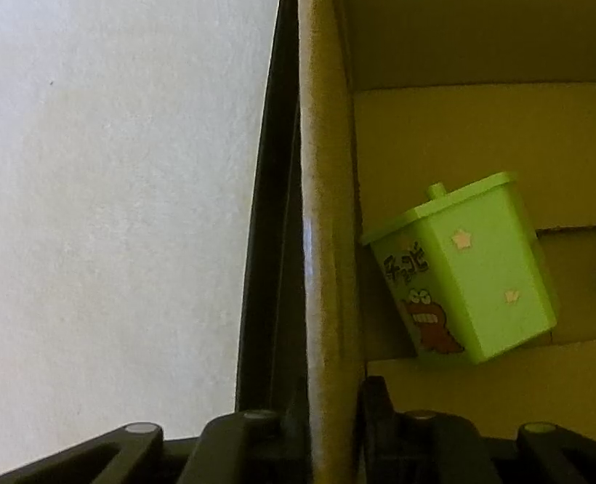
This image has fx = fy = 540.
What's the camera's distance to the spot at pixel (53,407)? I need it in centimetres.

21.5 cm

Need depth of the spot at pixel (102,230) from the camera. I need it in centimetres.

23.4 cm

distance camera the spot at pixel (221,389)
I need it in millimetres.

204 mm

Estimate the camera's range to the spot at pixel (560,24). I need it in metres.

0.175 m

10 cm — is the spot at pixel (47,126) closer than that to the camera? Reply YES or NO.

NO

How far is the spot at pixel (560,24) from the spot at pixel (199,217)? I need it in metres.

0.164 m

